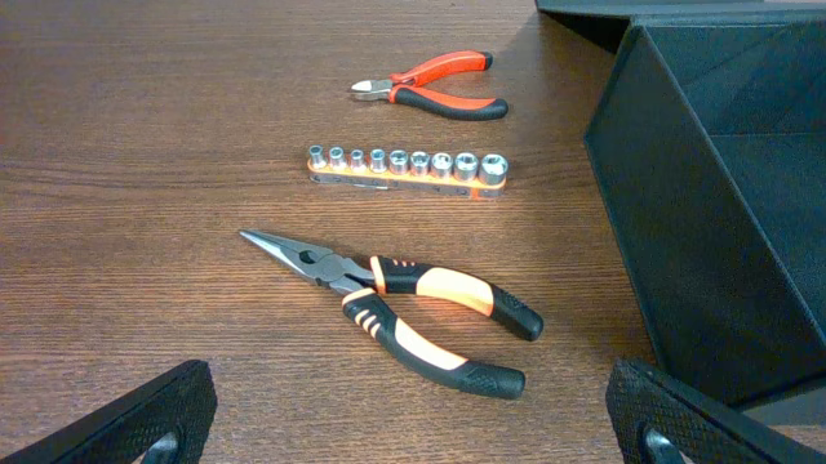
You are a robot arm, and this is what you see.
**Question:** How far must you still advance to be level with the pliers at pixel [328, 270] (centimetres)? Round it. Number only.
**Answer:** 11

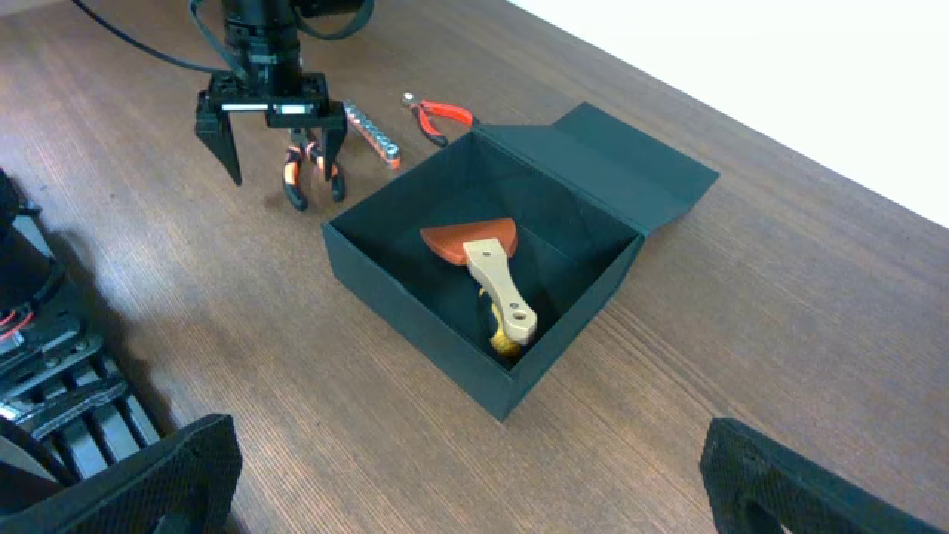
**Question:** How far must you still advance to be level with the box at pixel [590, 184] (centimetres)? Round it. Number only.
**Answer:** 38

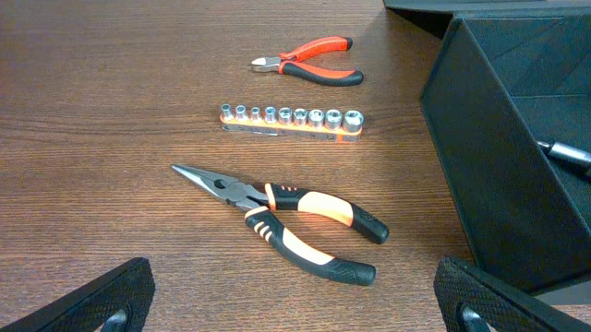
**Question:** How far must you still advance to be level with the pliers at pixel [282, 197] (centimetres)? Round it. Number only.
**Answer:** 11

